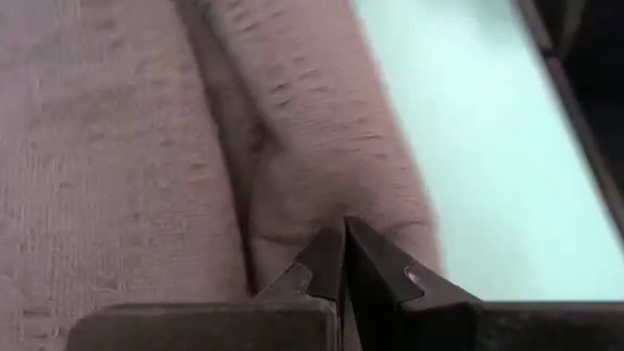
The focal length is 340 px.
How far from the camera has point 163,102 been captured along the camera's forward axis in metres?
0.126

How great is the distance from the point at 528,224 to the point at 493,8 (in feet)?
0.410

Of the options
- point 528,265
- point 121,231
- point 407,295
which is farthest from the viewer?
point 528,265

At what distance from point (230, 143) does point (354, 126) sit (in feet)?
0.164

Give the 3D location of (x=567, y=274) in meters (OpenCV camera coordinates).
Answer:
(0.137, 0.053, 0.180)

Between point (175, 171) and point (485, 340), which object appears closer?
point (485, 340)

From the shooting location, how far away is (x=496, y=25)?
19.4cm

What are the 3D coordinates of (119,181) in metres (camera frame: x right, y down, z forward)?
(-0.069, 0.002, 0.120)

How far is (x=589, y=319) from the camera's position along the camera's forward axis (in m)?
0.035

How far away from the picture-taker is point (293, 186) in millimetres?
118

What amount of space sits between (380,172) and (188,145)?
0.234 feet

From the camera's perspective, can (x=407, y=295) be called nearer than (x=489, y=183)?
Yes

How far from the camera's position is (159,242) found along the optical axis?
0.388ft

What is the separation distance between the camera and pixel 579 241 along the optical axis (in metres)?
0.187

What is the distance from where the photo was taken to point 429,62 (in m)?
0.174

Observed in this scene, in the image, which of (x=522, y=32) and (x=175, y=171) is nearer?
(x=175, y=171)

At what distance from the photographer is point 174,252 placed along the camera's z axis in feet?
0.389

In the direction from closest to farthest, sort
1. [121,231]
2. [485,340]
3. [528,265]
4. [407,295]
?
1. [485,340]
2. [407,295]
3. [121,231]
4. [528,265]

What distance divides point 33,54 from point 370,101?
12.4 centimetres

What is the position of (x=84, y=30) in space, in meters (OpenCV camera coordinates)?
(-0.085, -0.054, 0.125)

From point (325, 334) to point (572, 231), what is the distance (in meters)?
0.209

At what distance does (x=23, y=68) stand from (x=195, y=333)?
137 mm

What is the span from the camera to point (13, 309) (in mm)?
106
